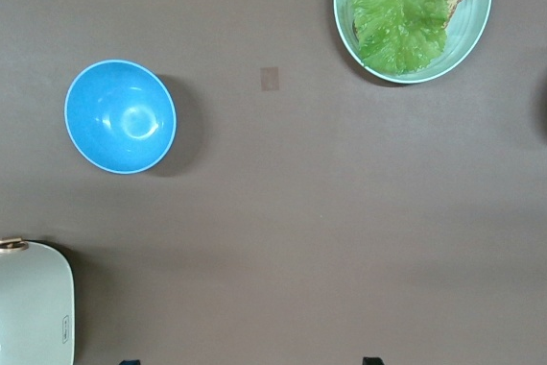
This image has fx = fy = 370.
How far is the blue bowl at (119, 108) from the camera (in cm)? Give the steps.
Physical span ≈ 13.5 cm
Edge pixels: (120, 60), (120, 173)
Span in pixels = 173 - 60 = 113 px
Depth = focal length * physical span / span in pixels = 370 * 13.5 / 113 = 44.2 cm
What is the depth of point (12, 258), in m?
0.46
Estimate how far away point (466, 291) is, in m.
0.57
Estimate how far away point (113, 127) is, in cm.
49.3
